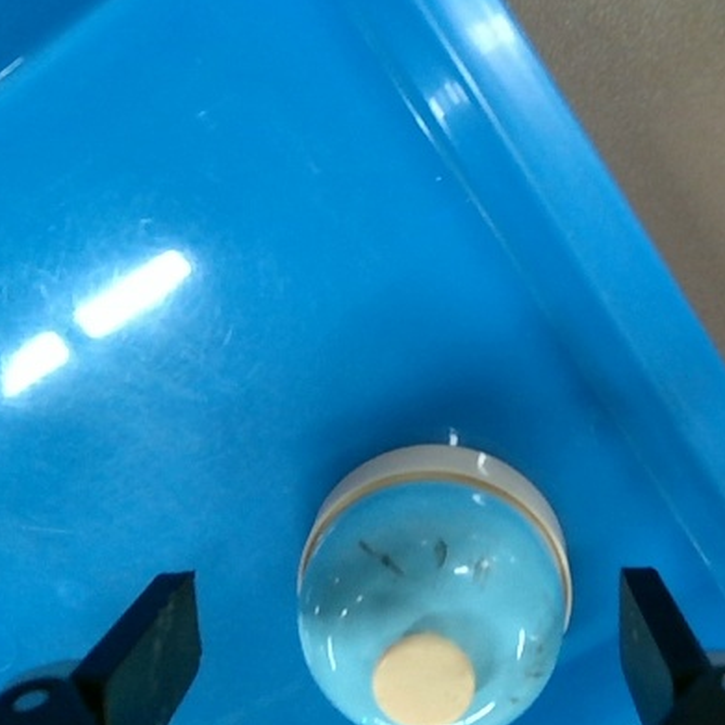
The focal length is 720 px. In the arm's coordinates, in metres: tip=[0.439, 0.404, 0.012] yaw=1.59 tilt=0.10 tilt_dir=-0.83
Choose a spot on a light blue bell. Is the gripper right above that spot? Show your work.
Light blue bell: at (434, 599)
Going straight down, the gripper lands at: (407, 583)
Error right in the picture ≈ 0.008 m
Error up in the picture ≈ 0.009 m (measured in the arm's xy plane; from this camera angle, the point appears below the landing spot)
Picture right, in the arm's axes = (cos(yaw), sin(yaw)) = (cos(1.59), sin(1.59)) = (-0.019, 1.000)
Picture up, in the arm's axes = (-sin(yaw), cos(yaw)) = (-1.000, -0.019)
Move = error right × picture right + error up × picture up = 0.008 × (-0.019, 1.000) + 0.009 × (-1.000, -0.019) = (-0.009, 0.008) m
Goal = tip + move = (0.439, 0.404) + (-0.009, 0.008) = (0.430, 0.412) m
Distance to move = √((-0.009)² + 0.008²) = 0.012 m
Lined up (within 0.02 m)? 0.012 < 0.02, so yes
